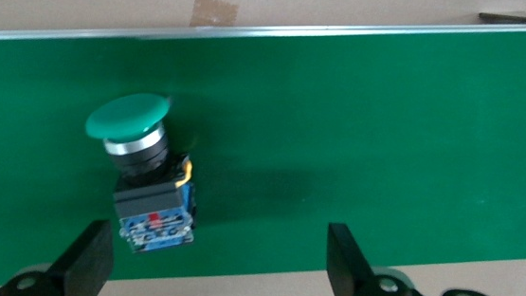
Please, the length of the green-capped button at <126, 118>? Roughly is fine.
Answer: about 40 mm
Please report the distance between the lens and the green-capped button at <126, 118>. Roughly is fine.
Answer: about 171 mm
